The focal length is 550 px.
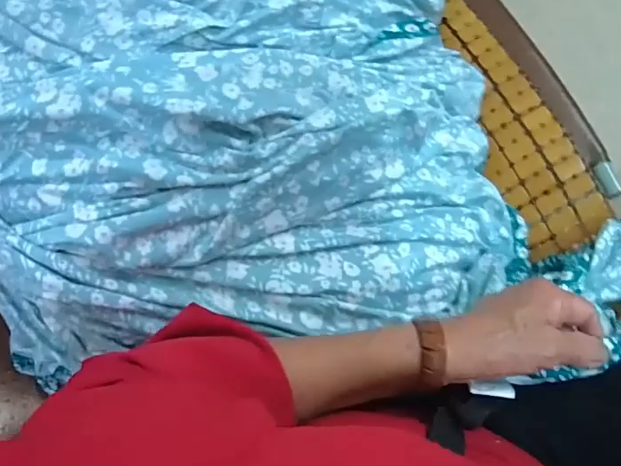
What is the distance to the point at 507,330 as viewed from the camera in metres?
0.30

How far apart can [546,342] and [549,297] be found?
0.092ft

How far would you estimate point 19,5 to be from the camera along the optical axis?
0.28 meters

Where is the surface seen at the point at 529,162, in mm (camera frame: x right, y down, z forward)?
(201, -73, 480)

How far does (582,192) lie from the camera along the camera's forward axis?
46.3cm

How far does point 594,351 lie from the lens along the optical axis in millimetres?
305

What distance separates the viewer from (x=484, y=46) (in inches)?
20.03

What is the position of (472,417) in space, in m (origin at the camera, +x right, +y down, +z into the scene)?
(0.104, 0.116, 0.323)

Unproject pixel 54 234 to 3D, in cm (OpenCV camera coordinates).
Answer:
(-16.2, -0.6, 32.0)

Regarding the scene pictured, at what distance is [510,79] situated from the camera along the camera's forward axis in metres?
0.50

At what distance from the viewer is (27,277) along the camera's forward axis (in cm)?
31.7

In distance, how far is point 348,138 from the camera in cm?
34.6

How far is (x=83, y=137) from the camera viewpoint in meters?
0.32
